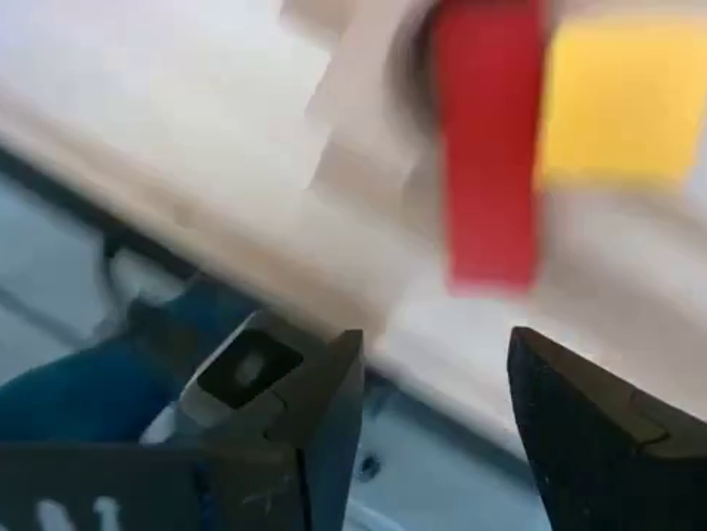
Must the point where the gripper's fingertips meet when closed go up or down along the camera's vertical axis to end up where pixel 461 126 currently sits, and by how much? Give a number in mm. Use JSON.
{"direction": "up", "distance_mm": 51}

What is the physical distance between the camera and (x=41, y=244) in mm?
215

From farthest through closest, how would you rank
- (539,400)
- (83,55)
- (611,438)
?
(83,55) > (539,400) > (611,438)

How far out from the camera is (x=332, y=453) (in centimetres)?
7.7

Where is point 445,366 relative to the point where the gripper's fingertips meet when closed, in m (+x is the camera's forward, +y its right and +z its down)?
(0.063, 0.014, 0.017)

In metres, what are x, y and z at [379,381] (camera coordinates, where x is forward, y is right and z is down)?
(0.186, 0.010, 0.045)

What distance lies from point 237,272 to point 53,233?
0.285ft

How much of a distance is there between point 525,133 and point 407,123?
0.040 meters

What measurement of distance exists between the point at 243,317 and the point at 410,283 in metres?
0.064

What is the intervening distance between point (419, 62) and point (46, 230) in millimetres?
173

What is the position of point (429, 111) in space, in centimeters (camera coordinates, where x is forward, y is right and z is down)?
(12.9, 2.1, -4.2)

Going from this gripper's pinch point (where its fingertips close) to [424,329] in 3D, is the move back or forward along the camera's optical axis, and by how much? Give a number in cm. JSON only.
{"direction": "forward", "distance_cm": 5.8}

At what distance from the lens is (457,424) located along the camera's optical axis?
0.599ft

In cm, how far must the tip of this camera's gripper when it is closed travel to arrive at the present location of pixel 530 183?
4.4

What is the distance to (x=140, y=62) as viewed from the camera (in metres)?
0.155

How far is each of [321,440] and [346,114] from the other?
0.097 meters

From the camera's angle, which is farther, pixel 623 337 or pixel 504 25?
pixel 623 337

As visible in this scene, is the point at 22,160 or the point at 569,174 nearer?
the point at 569,174

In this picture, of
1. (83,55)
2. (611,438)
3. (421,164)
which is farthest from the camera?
(83,55)

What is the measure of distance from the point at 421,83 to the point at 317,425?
0.313 ft

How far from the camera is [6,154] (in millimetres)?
196

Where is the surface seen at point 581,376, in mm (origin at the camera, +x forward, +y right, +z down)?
(77, 38, 19)

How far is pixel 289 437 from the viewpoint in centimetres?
6.1

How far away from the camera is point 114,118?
0.554 ft

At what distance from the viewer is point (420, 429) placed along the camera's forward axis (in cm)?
19.0

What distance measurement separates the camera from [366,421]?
197 millimetres
